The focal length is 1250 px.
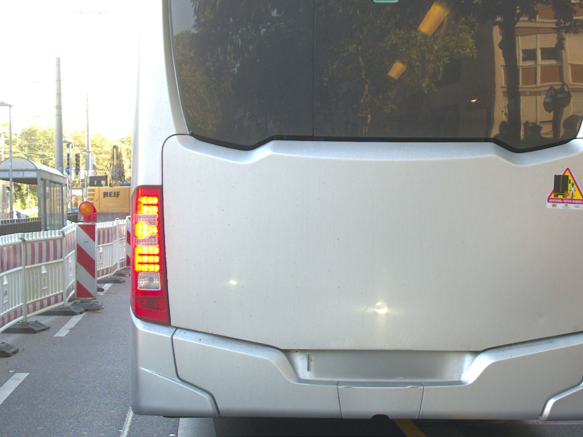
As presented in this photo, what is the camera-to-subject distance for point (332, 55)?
607 cm

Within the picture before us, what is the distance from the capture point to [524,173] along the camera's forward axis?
238 inches

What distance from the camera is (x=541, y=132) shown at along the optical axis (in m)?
6.09

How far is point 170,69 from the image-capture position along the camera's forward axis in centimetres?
608

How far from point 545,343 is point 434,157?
1.05 m

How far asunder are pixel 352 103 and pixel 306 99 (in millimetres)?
228

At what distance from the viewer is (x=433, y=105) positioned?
605 cm

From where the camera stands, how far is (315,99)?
6.09 meters

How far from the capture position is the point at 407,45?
609 centimetres

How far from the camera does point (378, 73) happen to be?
6.06 meters

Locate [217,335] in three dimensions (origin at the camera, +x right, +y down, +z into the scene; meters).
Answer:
(-0.36, 0.57, 6.12)

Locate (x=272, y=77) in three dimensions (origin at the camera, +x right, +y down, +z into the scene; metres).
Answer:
(-0.09, -0.68, 6.07)

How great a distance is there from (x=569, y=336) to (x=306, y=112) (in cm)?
168

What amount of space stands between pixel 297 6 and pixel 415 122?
2.66ft

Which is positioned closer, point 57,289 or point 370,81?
point 370,81

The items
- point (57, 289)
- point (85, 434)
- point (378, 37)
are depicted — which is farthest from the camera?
point (57, 289)

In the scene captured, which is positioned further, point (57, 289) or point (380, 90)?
point (57, 289)

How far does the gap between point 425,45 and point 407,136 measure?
0.45 m

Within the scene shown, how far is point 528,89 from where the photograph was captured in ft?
19.8

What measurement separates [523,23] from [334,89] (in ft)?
3.23

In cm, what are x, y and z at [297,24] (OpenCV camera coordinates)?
(3, -94, 606)

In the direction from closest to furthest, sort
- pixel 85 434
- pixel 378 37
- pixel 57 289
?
pixel 378 37 → pixel 85 434 → pixel 57 289
